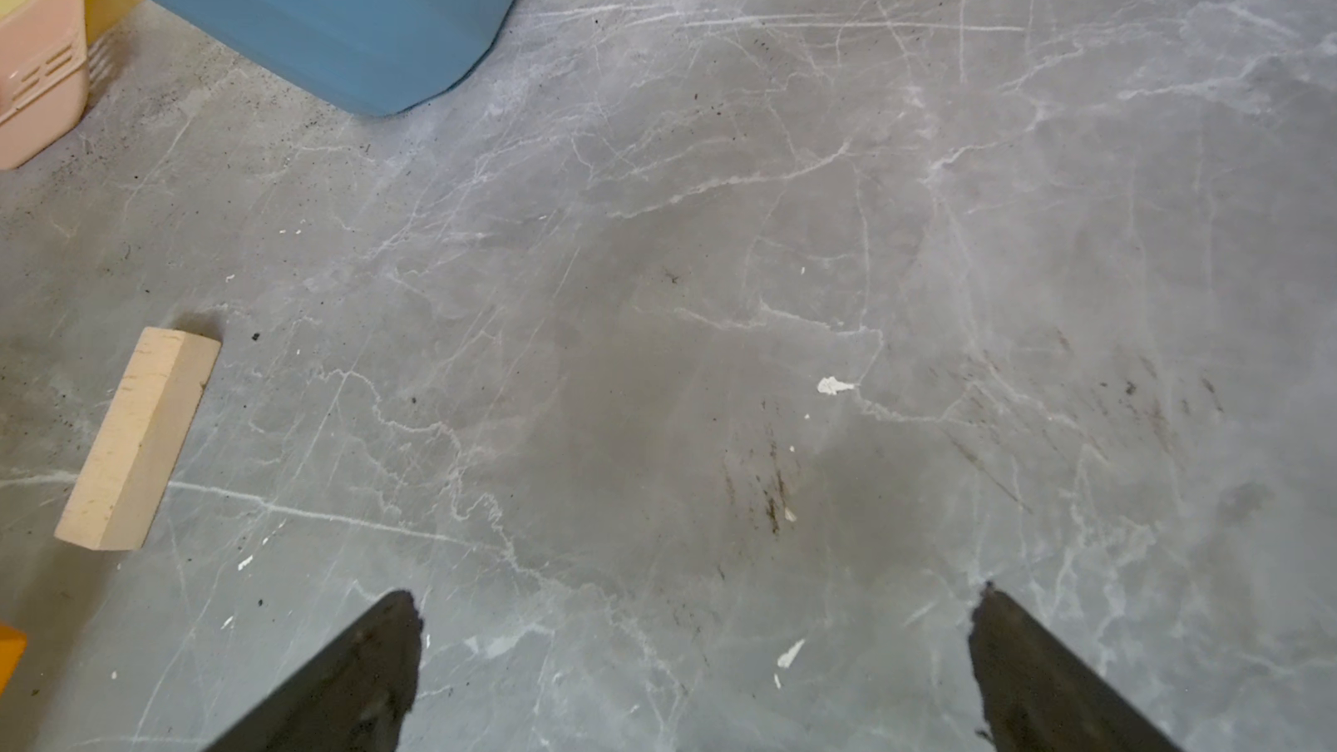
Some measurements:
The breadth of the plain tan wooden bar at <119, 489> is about 3.0 cm.
